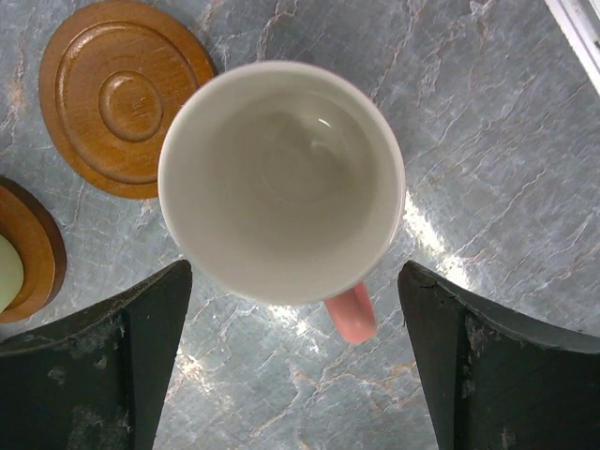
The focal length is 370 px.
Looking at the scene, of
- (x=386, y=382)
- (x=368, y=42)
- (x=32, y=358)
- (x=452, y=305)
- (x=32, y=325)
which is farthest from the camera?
(x=32, y=325)

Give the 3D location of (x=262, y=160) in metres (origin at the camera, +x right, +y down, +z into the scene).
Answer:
(-0.021, -0.038, 0.211)

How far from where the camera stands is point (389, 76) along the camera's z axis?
0.664 ft

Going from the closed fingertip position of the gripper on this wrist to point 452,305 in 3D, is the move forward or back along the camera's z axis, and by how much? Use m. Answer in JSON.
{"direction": "back", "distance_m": 0.050}

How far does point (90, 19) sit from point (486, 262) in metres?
0.27

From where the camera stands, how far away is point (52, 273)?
249 millimetres

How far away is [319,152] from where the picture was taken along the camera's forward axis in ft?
0.69

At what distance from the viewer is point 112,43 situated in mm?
204

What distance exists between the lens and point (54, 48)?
0.21 meters

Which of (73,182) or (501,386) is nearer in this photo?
(501,386)

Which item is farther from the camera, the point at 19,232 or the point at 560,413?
the point at 19,232

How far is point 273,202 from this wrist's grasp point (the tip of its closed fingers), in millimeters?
76

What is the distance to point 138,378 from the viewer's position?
0.10 m

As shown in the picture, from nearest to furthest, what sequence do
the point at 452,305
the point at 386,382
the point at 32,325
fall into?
1. the point at 452,305
2. the point at 386,382
3. the point at 32,325

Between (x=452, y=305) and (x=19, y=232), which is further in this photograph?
(x=19, y=232)

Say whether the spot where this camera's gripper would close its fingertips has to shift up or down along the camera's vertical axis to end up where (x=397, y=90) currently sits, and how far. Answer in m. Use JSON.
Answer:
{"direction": "up", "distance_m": 0.093}

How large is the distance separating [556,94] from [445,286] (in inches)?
6.07

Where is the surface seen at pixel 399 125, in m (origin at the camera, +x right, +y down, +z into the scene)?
(0.058, -0.058, 0.209)

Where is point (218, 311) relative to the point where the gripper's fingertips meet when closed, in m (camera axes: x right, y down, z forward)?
(-0.053, 0.042, 0.106)

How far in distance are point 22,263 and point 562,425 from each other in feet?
0.99

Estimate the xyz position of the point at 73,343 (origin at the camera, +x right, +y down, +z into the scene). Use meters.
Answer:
(-0.045, 0.024, 0.073)

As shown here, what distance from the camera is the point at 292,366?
0.855 feet

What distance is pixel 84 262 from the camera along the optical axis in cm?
25.6

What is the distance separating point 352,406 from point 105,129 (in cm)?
24.8

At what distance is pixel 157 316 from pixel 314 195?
0.12 meters

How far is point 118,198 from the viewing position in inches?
9.44

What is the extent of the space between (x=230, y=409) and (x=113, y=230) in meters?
0.16
